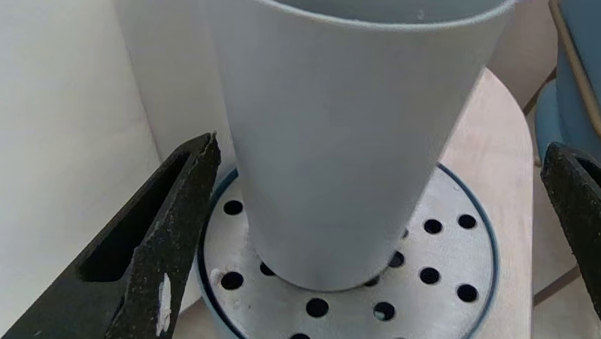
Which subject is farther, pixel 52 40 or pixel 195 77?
pixel 195 77

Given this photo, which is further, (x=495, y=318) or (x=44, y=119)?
(x=495, y=318)

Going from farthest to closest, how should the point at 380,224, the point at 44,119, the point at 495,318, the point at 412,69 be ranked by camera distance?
the point at 495,318, the point at 380,224, the point at 44,119, the point at 412,69

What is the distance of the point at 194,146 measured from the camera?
0.123 meters

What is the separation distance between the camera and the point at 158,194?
0.105 m

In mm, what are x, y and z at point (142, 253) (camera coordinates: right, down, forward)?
(-29, 15, 84)

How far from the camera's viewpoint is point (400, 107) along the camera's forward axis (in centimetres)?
9.2

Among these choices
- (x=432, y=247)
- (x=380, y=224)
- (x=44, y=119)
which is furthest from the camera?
(x=432, y=247)

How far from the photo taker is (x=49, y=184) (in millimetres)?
118

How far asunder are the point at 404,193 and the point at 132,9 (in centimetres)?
8.4

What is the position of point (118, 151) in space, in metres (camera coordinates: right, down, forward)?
(-0.049, -0.005, 0.125)

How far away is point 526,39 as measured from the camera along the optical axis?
1072mm

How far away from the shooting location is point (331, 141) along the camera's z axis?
100 millimetres

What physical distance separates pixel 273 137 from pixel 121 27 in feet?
0.144

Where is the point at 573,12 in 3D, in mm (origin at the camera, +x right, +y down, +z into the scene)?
(481, -277, 737)

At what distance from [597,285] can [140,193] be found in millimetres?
101

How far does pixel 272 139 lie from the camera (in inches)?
4.23

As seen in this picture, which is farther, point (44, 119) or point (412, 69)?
point (44, 119)

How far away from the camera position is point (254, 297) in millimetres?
160

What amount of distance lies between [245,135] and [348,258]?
5.6 cm

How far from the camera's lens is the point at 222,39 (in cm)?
9.6

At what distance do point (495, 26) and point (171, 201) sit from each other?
0.252ft

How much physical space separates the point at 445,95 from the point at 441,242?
0.321 feet
